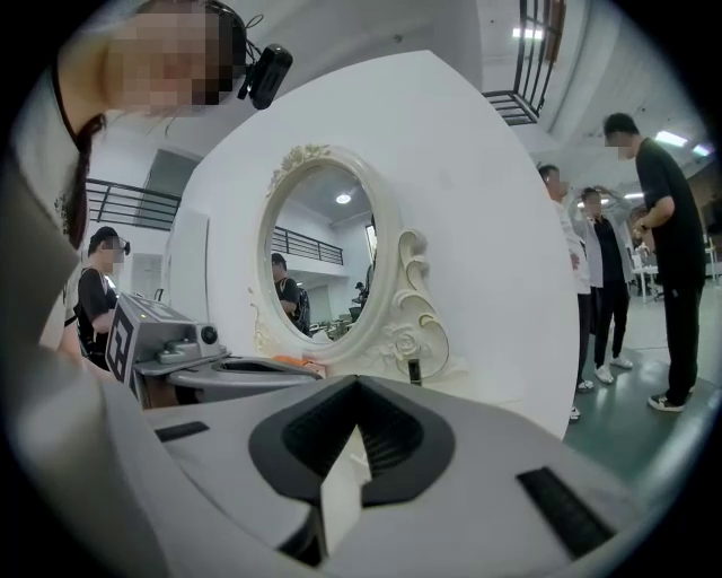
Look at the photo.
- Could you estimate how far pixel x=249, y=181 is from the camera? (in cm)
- 69.8 centimetres
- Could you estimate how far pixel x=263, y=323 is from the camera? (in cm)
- 52.8 centimetres
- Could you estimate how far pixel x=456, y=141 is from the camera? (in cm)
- 31.2 centimetres
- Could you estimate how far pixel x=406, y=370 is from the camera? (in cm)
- 31.9 centimetres
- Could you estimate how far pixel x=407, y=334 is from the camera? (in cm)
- 32.2 centimetres
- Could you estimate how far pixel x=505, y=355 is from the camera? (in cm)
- 26.5 centimetres
